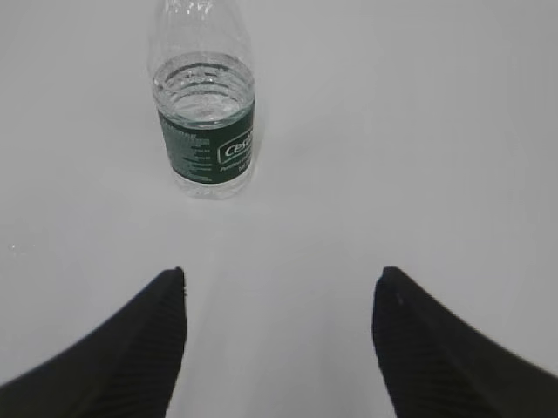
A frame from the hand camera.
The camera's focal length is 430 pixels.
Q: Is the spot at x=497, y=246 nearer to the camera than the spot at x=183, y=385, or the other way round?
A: spot at x=183, y=385
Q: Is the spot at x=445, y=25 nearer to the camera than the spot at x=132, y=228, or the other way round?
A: spot at x=132, y=228
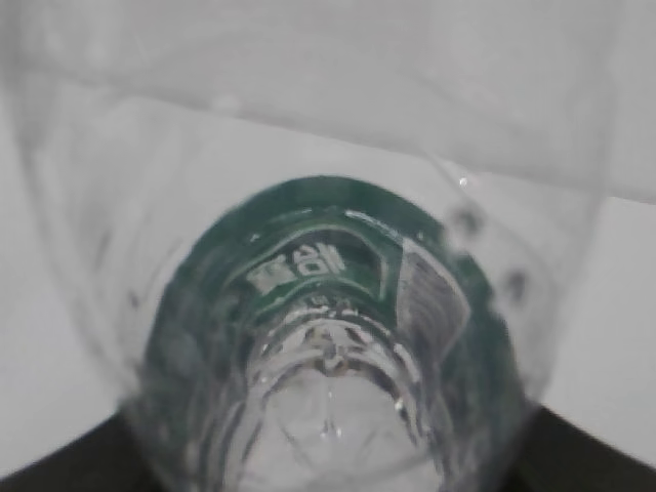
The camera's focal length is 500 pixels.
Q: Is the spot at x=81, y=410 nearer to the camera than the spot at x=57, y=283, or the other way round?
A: spot at x=81, y=410
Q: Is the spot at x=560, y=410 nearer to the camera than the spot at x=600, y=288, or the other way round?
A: spot at x=560, y=410
